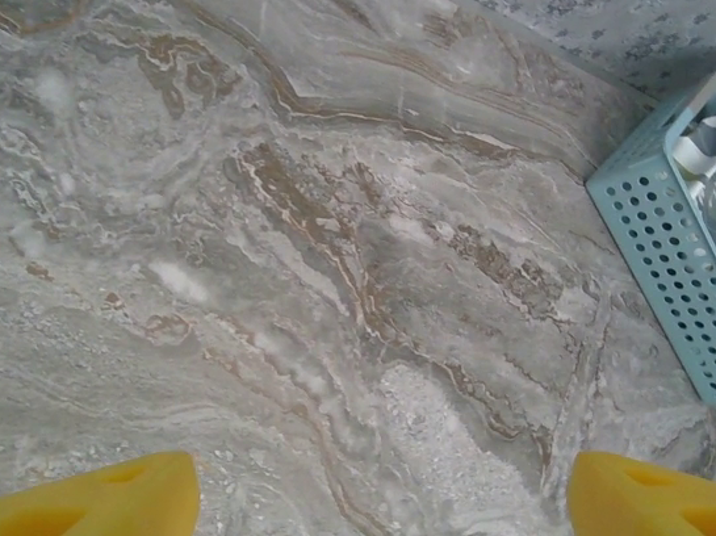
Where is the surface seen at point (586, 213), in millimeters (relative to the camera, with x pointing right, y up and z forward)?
(206, 49, 458)

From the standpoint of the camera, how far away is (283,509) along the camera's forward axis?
0.279 m

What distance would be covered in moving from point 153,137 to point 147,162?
0.014 meters

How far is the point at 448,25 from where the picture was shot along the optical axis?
1.337ft

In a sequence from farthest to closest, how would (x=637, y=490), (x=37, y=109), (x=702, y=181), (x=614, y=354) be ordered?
(x=614, y=354) → (x=702, y=181) → (x=37, y=109) → (x=637, y=490)

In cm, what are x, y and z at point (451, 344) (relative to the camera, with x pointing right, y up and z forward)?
(6.5, -5.4, 35.6)

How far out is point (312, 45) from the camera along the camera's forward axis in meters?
0.340

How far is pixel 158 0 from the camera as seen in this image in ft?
0.966

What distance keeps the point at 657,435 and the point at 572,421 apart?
121 mm

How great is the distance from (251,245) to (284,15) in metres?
0.153

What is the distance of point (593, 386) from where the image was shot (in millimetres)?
425

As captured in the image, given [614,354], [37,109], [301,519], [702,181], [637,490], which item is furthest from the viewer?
[614,354]

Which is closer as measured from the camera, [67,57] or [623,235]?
[67,57]

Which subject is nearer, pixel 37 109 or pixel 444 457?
pixel 37 109

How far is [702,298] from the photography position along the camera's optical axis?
0.435 m

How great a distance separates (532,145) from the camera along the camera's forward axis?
1.430 feet

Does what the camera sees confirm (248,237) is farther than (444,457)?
No

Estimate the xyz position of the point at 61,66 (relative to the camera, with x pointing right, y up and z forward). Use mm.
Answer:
(-148, 100, 264)

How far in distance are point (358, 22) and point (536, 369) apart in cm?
28.7

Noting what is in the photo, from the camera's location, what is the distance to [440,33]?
15.82 inches

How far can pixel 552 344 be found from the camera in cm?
40.8

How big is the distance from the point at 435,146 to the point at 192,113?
17.2 cm

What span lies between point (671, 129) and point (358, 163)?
10.03 inches
